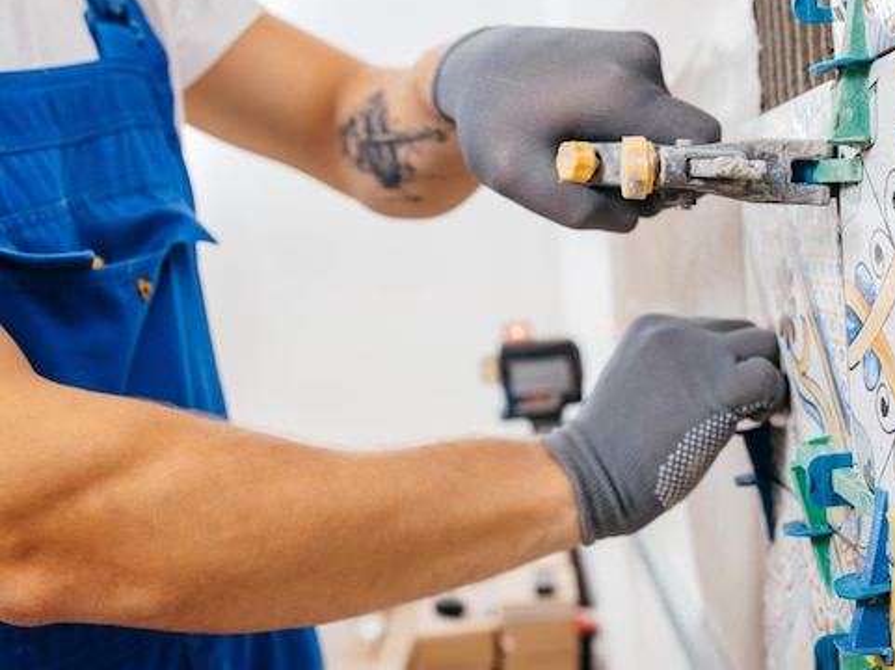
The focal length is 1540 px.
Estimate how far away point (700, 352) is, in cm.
92.0
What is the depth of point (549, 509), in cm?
89.3
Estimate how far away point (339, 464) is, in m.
0.857
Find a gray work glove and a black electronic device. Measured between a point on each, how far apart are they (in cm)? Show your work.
Gray work glove: at (553, 110), depth ≈ 91.5 cm
Black electronic device: at (540, 378), depth ≈ 165.8 cm
Difference across the image ≈ 20.0 cm
Depth difference = 165.8 − 91.5 = 74.3 cm
Total distance = √(difference across the image² + depth difference²) = √(20.0² + 74.3²) = 76.9 cm
